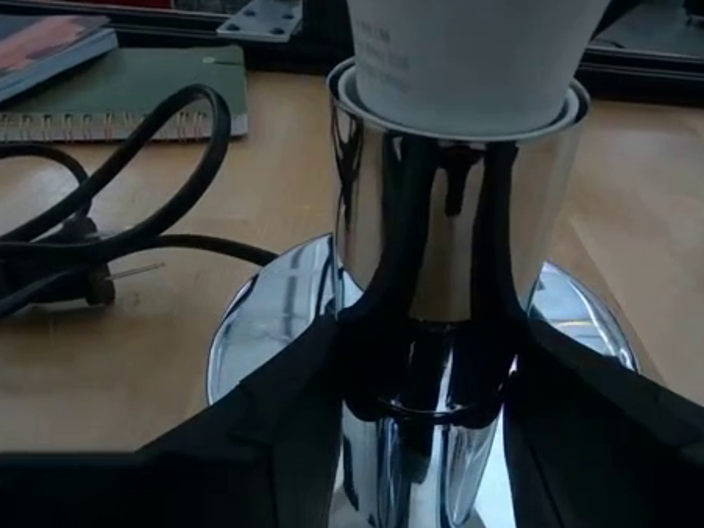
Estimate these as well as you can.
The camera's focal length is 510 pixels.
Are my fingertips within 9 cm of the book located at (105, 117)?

no

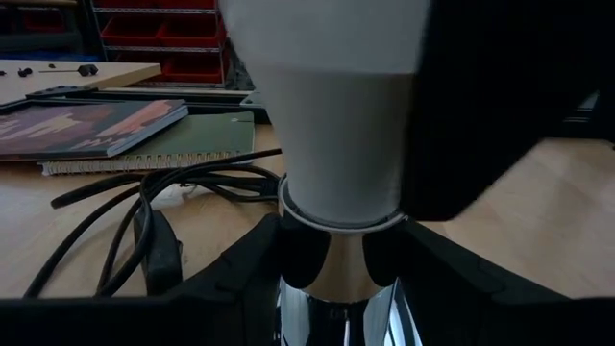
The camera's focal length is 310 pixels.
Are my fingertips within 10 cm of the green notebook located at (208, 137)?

no

